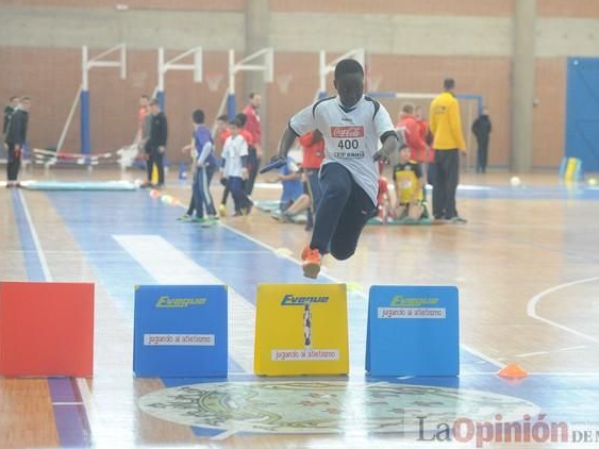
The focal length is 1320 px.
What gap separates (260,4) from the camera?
42.4 metres

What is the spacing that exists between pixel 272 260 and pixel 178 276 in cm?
205

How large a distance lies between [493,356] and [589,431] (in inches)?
99.0

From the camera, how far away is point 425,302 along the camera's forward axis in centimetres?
918

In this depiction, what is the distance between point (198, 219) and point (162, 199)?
527cm

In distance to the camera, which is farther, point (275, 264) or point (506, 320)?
point (275, 264)

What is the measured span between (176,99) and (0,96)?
5.47 m

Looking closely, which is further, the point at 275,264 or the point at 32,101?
the point at 32,101

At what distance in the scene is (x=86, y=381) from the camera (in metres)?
8.85

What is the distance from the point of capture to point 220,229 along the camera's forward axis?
68.9 feet

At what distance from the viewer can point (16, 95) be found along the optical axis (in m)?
41.2

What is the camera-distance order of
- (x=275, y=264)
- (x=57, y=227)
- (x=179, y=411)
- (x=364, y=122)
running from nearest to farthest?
(x=179, y=411) → (x=364, y=122) → (x=275, y=264) → (x=57, y=227)

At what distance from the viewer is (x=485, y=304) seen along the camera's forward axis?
42.5 ft

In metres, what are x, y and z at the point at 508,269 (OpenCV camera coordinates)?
(2.53, 0.55, 16.03)

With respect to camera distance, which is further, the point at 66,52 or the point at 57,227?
the point at 66,52

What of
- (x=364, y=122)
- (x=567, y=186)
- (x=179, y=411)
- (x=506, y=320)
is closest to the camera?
(x=179, y=411)

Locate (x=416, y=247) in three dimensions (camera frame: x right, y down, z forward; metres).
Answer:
(1.64, 0.32, 18.51)

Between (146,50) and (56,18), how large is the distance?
9.64 feet

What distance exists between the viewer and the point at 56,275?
1476cm

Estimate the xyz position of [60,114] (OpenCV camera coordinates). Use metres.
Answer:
(-7.51, -3.46, 41.54)

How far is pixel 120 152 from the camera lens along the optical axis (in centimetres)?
3734

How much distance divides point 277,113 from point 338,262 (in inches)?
1068

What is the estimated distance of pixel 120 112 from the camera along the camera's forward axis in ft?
138
